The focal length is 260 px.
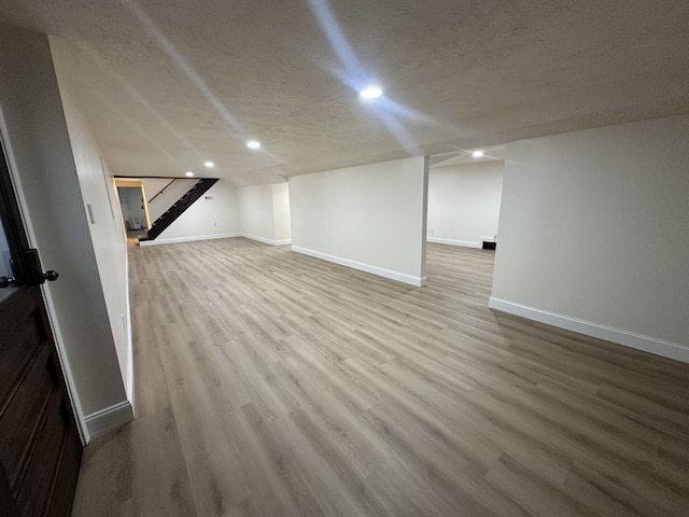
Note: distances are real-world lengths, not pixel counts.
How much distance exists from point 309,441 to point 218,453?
1.66 feet

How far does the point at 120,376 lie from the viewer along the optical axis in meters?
1.62

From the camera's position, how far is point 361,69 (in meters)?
1.60

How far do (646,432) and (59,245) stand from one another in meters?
3.43

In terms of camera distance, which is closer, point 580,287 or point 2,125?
point 2,125

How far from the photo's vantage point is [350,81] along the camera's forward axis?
177 cm

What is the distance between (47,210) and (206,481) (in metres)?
1.56

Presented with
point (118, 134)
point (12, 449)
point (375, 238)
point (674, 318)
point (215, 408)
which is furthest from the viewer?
point (375, 238)

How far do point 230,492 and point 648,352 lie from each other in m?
3.42

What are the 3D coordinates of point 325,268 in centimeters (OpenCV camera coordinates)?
(-38, 21, 539)

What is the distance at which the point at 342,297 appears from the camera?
3.78m

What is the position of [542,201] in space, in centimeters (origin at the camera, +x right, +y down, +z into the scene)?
(208, -60, 279)

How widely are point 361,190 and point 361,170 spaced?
1.12 feet

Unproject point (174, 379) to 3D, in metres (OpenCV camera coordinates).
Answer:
(-1.36, 0.97, 2.11)

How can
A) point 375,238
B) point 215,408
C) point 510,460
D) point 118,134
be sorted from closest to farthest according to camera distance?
1. point 510,460
2. point 215,408
3. point 118,134
4. point 375,238

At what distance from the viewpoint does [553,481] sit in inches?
51.1

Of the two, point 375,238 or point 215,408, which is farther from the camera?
point 375,238

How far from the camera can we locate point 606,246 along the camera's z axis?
246 centimetres

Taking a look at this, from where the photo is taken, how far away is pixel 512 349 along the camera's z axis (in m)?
2.45

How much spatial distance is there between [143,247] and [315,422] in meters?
8.83

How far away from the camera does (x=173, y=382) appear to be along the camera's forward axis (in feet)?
6.81

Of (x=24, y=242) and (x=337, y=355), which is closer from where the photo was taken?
(x=24, y=242)

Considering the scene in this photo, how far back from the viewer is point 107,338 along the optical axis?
5.04ft
